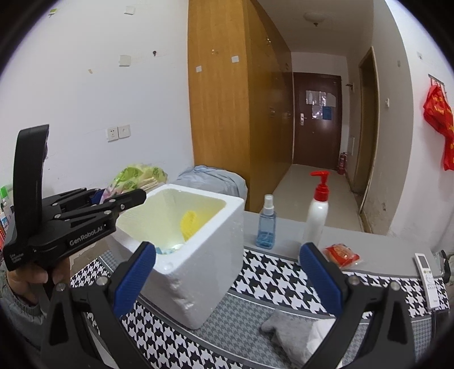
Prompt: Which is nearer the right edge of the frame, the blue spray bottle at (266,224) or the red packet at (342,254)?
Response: The red packet

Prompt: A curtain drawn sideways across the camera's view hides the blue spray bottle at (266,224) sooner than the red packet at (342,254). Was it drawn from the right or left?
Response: Left

